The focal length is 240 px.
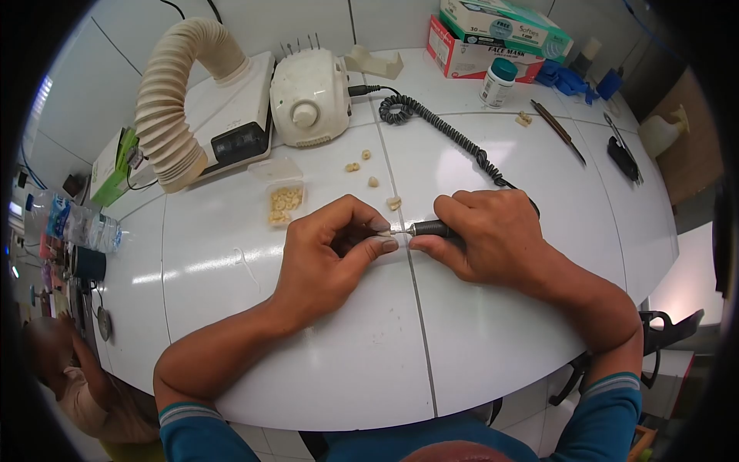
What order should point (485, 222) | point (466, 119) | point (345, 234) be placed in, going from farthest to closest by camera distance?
point (466, 119), point (345, 234), point (485, 222)

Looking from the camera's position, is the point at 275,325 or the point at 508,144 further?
the point at 508,144

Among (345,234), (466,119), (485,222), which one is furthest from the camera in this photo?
(466,119)

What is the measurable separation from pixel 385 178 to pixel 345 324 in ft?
0.596

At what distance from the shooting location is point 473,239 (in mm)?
200

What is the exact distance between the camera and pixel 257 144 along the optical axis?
0.257m

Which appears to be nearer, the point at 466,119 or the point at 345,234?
the point at 345,234

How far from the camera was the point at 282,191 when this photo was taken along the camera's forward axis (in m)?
0.284

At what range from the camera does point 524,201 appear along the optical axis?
20.2 centimetres

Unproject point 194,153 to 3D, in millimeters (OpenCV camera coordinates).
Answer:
(-172, -84, 174)

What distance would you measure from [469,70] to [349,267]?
368 mm

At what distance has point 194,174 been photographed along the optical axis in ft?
0.595

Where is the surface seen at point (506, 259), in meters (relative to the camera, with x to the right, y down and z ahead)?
(0.128, 0.020, 0.196)

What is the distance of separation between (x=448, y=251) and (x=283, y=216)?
0.647ft

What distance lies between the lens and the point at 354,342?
0.816 feet

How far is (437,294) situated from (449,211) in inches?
3.78

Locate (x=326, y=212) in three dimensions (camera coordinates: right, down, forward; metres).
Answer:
(-0.037, -0.023, 0.199)

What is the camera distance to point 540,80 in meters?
0.299

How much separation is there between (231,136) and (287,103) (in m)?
0.085

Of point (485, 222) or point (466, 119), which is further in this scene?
point (466, 119)

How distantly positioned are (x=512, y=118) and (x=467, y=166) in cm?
13.9

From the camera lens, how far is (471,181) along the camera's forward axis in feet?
0.934

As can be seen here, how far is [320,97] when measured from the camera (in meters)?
0.245
